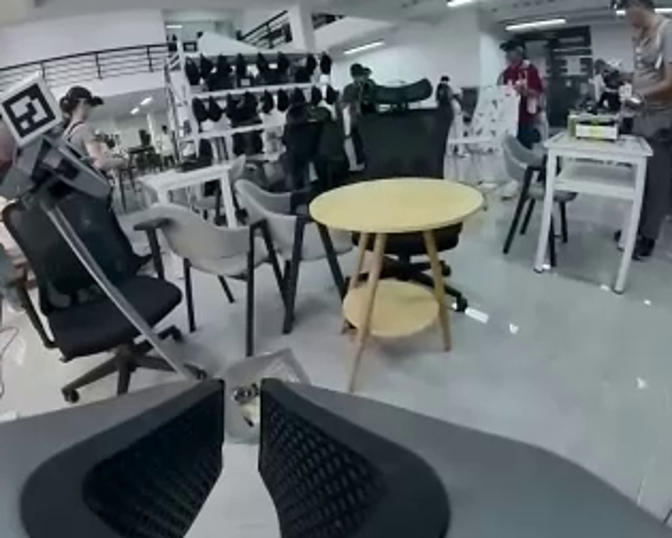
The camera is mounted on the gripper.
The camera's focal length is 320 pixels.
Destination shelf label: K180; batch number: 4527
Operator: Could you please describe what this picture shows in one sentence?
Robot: A gripper's view of a large, bright indoor workspace with a round two-tier table, several chairs, white tables, a rack of dark items and some people in the background.
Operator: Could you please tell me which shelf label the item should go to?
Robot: Shelf K180
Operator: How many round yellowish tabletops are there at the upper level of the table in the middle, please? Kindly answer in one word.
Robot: One
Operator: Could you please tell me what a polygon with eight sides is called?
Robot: An octagon
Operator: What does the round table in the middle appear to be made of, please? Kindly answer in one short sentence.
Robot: It appears to be made of light-coloured wood.
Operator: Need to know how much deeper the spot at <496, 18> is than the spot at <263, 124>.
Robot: about 1.6 m
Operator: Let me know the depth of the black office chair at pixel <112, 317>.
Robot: about 1.0 m
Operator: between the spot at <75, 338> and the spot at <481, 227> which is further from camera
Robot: the spot at <481, 227>
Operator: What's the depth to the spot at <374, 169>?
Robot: about 1.8 m
